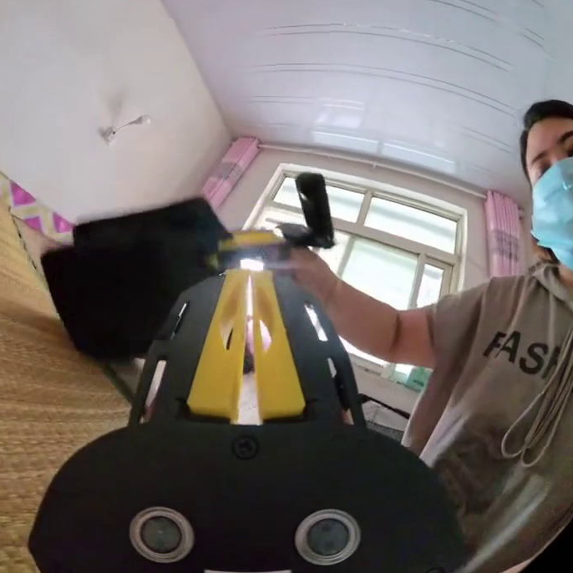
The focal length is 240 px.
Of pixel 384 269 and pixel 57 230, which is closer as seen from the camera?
pixel 57 230

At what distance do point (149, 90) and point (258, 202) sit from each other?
181.1cm

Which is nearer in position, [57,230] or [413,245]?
[57,230]

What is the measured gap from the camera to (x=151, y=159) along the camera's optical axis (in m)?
2.038

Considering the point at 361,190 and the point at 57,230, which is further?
the point at 361,190

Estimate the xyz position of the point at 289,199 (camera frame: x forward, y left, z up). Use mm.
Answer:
(2953, -55, 1130)

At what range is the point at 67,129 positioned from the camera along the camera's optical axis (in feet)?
3.630

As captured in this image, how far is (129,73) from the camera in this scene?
131.8 centimetres

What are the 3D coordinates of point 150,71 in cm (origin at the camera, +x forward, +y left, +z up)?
(149.5, 131.1, 219.3)

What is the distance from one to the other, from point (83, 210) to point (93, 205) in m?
0.114

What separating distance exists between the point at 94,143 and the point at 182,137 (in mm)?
1118

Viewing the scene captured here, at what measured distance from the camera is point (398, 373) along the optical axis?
6.462ft

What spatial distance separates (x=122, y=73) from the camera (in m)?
1.257

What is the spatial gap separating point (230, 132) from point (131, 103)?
1.653 metres

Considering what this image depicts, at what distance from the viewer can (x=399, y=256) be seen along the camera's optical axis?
2.461m

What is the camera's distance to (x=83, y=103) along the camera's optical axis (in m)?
1.118

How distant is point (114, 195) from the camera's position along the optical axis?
5.962ft

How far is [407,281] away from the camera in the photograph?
2349 millimetres

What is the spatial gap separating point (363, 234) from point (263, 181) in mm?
1417

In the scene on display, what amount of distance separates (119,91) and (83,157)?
740 millimetres

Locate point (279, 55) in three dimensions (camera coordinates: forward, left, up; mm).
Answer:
(1746, -24, 2410)
